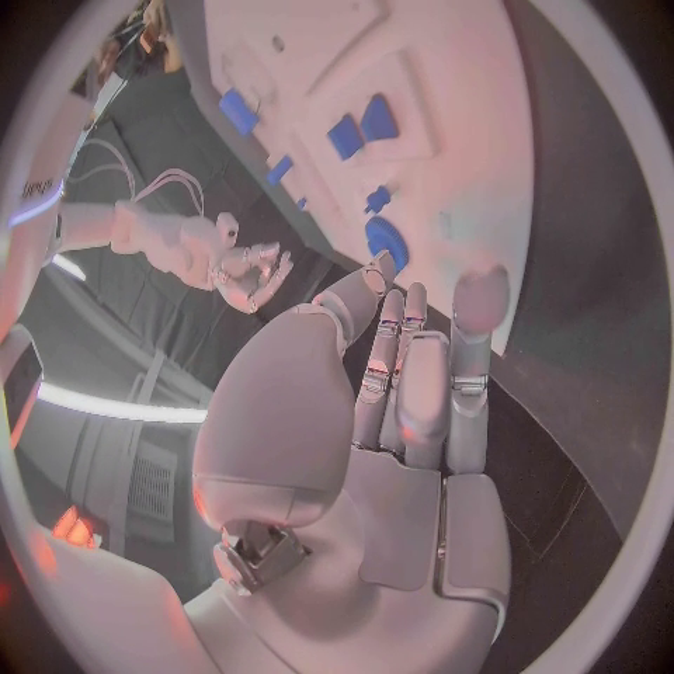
Of the point at (x=204, y=365) and the point at (x=268, y=135), the one in front from the camera's view is the point at (x=268, y=135).
Taking depth into account, the point at (x=399, y=212) and the point at (x=204, y=365) are 1559 mm apart.
Along the camera's viewing axis, the point at (x=267, y=138) is 236 mm out.
